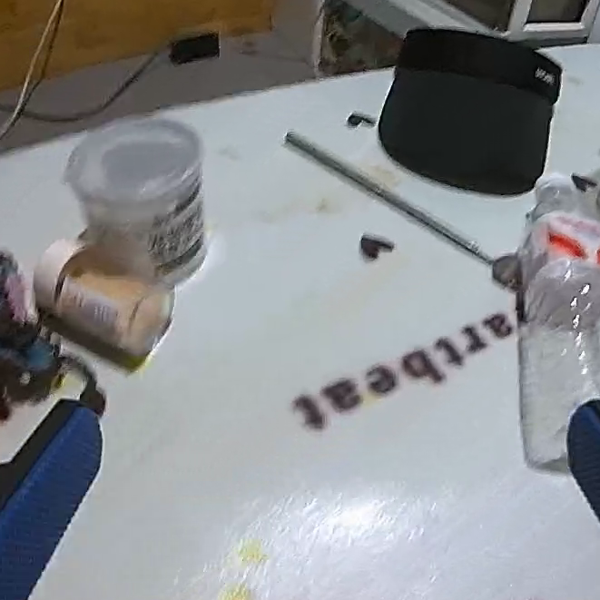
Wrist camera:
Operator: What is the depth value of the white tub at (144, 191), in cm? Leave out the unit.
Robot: 31.1
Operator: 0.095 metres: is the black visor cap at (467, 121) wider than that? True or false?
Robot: true
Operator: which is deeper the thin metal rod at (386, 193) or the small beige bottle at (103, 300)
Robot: thin metal rod
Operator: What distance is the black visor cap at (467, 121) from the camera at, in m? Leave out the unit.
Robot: 0.469
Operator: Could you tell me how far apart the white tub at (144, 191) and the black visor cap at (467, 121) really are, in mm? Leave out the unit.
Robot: 288
